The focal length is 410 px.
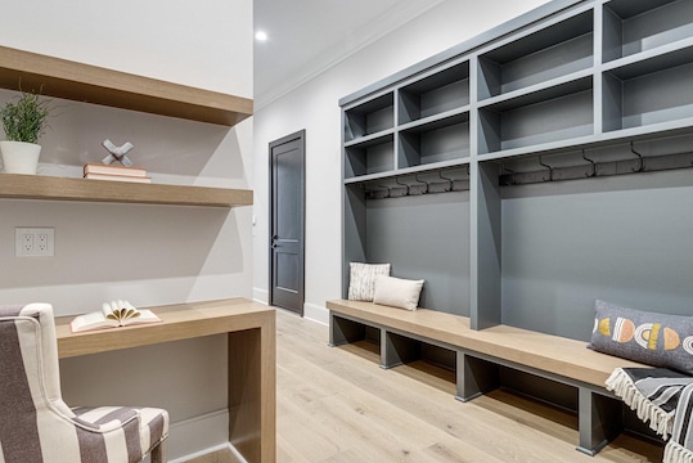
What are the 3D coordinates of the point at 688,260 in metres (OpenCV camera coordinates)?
(1.77, 0.15, 2.02)

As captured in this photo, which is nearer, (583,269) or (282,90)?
(583,269)

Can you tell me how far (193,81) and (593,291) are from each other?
257 cm

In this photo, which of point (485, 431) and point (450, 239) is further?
point (450, 239)

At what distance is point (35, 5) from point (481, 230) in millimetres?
2616

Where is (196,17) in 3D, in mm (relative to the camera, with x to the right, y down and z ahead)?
(-768, -1097, 2170)

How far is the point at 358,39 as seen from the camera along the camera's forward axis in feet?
14.3

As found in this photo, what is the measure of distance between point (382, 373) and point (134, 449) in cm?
218

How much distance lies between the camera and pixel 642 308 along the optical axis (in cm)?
217

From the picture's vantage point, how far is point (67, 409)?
1153 mm

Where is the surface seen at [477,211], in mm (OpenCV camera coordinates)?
(894, -133, 2733)

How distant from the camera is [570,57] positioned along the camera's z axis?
2.54m

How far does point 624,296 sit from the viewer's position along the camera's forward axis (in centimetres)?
226

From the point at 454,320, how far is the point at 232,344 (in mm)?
1642

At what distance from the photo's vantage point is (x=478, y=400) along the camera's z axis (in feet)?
8.71

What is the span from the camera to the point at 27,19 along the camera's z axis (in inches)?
71.9

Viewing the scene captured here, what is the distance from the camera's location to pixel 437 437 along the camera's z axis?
2.18 meters

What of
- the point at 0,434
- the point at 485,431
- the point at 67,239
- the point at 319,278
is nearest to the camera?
the point at 0,434

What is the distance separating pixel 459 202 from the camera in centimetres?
324

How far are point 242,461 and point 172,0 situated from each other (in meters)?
2.31

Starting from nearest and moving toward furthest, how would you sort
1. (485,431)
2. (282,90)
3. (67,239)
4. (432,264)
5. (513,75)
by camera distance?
(67,239) → (485,431) → (513,75) → (432,264) → (282,90)

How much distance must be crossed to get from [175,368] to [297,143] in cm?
370

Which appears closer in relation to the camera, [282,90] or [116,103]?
[116,103]
